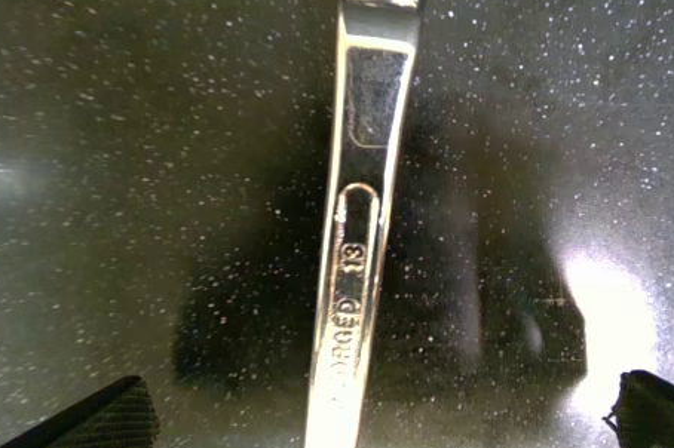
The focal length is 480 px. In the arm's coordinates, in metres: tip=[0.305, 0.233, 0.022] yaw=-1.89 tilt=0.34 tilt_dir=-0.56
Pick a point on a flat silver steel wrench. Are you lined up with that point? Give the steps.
Flat silver steel wrench: at (355, 257)
Spot straight below the gripper: (373, 386)
Error right in the image ≈ -0.004 m
Error up in the image ≈ 0.029 m
Image right, in the arm's axes = (cos(yaw), sin(yaw)) = (cos(-1.89), sin(-1.89)) = (-0.314, -0.949)
Image up, in the arm's axes = (-sin(yaw), cos(yaw)) = (0.949, -0.314)
Move = error right * image right + error up * image up = -0.004 * (-0.314, -0.949) + 0.029 * (0.949, -0.314) = (0.029, -0.005) m
Goal = tip + move = (0.305, 0.233) + (0.029, -0.005) = (0.334, 0.228) m
Length of the move = sqrt(0.029^2 + (-0.005)^2) = 0.029 m
Lined up (within 0.02 m)? 0.029 >= 0.02, so no
